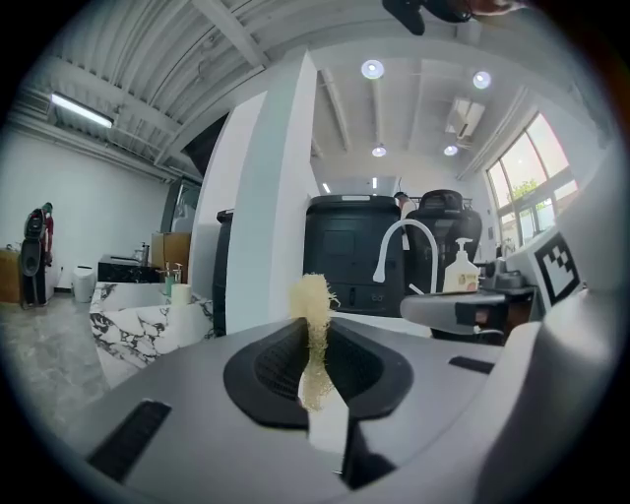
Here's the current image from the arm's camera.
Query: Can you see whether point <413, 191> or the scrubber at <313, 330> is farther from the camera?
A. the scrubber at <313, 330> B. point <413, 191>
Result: B.
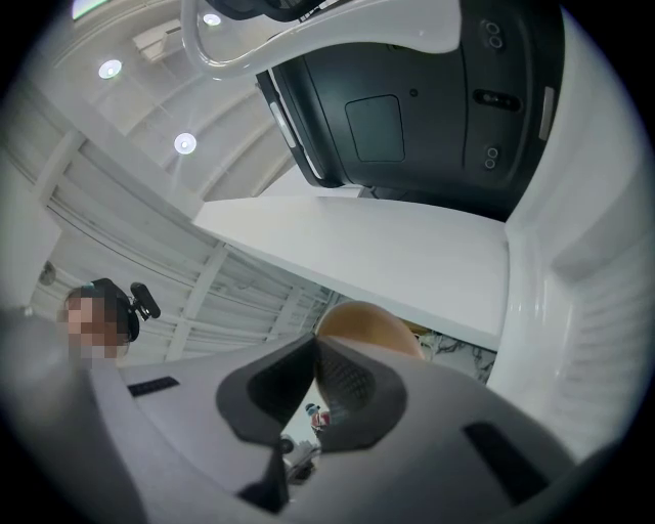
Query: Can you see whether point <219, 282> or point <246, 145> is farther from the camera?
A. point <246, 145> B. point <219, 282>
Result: A.
